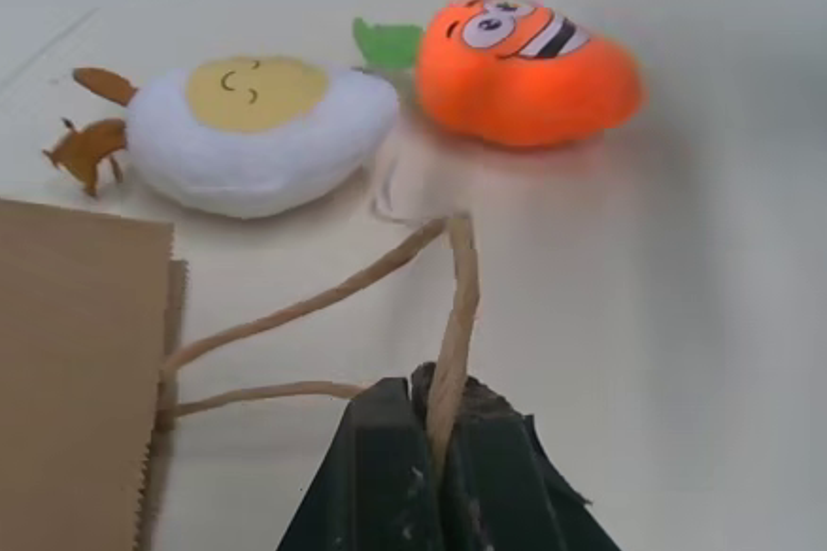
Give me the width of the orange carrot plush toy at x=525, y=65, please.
about 5.3 centimetres
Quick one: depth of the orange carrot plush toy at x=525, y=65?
about 27.0 centimetres
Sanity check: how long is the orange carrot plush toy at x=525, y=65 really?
about 8.8 centimetres
